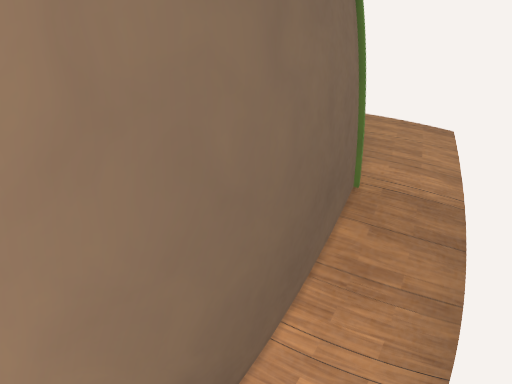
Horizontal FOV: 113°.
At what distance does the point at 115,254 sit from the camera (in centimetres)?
44.1

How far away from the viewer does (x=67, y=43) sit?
267 mm

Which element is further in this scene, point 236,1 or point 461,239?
point 461,239

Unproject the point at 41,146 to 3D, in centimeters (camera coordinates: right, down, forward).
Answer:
(-31.5, -6.7, 28.4)

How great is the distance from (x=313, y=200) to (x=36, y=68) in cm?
131.1

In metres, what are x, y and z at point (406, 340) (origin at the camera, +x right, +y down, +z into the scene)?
(0.904, 0.892, 1.190)

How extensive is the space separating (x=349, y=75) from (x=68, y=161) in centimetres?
163.4

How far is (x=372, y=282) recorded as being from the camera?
156.6cm

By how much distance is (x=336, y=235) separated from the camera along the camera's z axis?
195.1cm

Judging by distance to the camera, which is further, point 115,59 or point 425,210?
point 425,210

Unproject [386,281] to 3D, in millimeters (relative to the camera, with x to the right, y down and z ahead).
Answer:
(895, 614, 1545)

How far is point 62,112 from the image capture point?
299 mm

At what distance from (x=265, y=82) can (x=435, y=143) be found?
3.094 meters

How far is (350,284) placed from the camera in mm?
1592

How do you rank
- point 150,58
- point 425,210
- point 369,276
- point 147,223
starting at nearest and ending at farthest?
point 150,58 < point 147,223 < point 369,276 < point 425,210

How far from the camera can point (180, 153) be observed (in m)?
0.531

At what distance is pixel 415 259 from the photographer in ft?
5.309

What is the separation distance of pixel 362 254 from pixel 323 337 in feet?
2.299

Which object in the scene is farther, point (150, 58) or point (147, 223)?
point (147, 223)

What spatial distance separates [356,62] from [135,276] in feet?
6.052

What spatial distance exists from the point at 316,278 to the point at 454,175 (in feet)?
6.530

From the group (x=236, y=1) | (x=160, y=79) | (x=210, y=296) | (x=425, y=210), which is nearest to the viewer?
(x=160, y=79)

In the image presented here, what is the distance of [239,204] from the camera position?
30.41 inches
